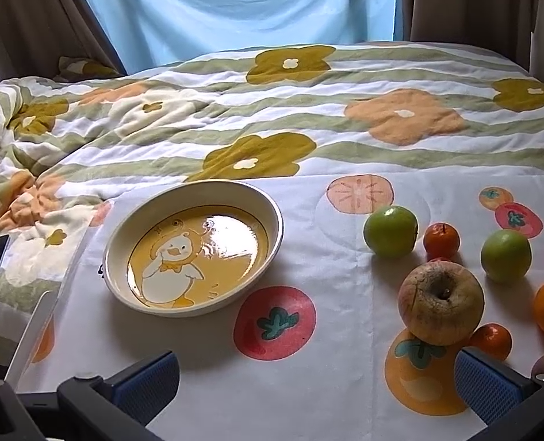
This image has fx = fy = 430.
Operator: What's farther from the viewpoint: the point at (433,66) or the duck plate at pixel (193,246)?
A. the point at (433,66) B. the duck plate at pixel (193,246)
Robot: A.
